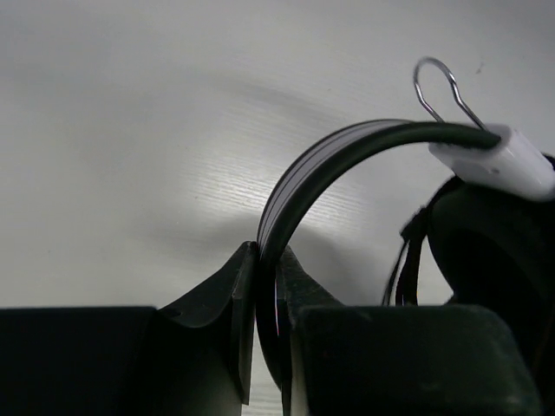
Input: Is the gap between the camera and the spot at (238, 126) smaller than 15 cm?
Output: no
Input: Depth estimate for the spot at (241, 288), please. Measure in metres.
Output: I'd say 0.093 m.
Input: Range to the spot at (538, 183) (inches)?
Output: 4.8 in, roughly.
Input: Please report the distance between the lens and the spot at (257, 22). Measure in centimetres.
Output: Around 28.2 cm.
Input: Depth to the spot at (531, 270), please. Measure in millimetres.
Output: Around 138 mm.
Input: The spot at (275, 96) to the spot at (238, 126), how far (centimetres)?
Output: ~4.2 cm
